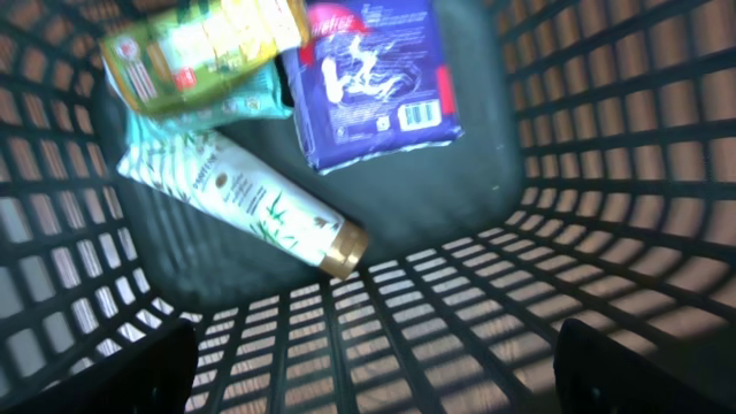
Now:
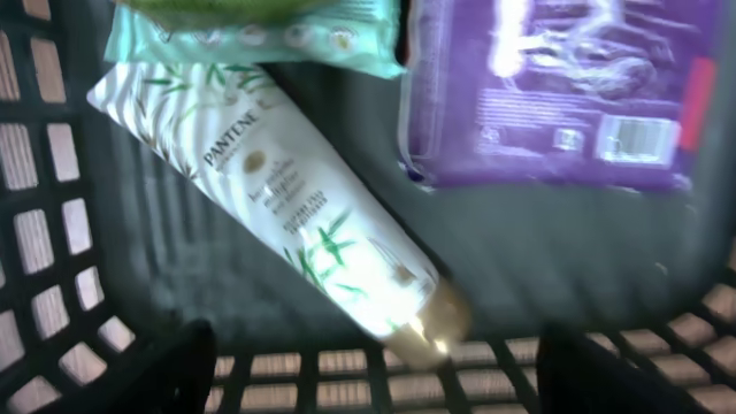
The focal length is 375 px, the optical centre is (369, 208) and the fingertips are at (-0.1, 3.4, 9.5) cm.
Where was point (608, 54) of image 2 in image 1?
[383, 78]
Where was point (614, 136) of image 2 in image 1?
[406, 116]
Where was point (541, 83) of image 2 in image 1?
[356, 100]
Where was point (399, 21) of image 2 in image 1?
[281, 86]
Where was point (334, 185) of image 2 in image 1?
[268, 182]
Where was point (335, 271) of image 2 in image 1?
[281, 229]
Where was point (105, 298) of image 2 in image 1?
[150, 288]
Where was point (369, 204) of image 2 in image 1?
[292, 187]
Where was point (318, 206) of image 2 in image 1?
[262, 195]
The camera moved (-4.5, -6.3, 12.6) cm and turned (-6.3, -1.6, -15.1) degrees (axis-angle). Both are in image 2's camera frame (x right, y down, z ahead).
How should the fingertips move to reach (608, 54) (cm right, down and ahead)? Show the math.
Same point in image 1: (383, 78)
Lens distortion: small
With the camera's turn undone = (383, 78) rotated by (6.3, 1.6, 15.1) degrees = (435, 40)
Shift in x = 435 - 608 = -173 px
Pixels from centre = 435 - 369 = 66 px
Depth = (focal length * move right - pixels from centre * move ahead) / shift = (375 * (-4.5) - 66 * 12.6) / (-173) = (-1687.5 - 831.6) / (-173) = -2519.1 / (-173) = 14.6 cm
Right of the camera = (x - centre x) * depth / focal length = (608 - 369) * 14.6 / 375 = 9.3 cm
Down from the camera = (y - centre y) * depth / focal length = (54 - 208) * 14.6 / 375 = -6.0 cm
Offset = (right, down, depth) - fingertips = (9.3, -6.0, 14.6) - (-0.1, 3.4, 9.5) = (9.4, -9.4, 5.1) cm
Between the fingers? no
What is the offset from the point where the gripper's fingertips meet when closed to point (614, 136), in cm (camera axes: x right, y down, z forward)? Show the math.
Same point in image 1: (406, 116)
Lens distortion: small
With the camera's turn undone = (406, 116) rotated by (6.3, 1.6, 15.1) degrees = (447, 86)
Shift in x = 447 - 614 = -167 px
Pixels from centre = 447 - 369 = 78 px
Depth = (focal length * move right - pixels from centre * move ahead) / shift = (375 * (-4.5) - 78 * 12.6) / (-167) = (-1687.5 - 982.8) / (-167) = -2670.3 / (-167) = 16.0 cm
Right of the camera = (x - centre x) * depth / focal length = (614 - 369) * 16.0 / 375 = 10.5 cm
Down from the camera = (y - centre y) * depth / focal length = (136 - 208) * 16.0 / 375 = -3.1 cm
Offset = (right, down, depth) - fingertips = (10.5, -3.1, 16.0) - (-0.1, 3.4, 9.5) = (10.6, -6.5, 6.5) cm
Between the fingers? no
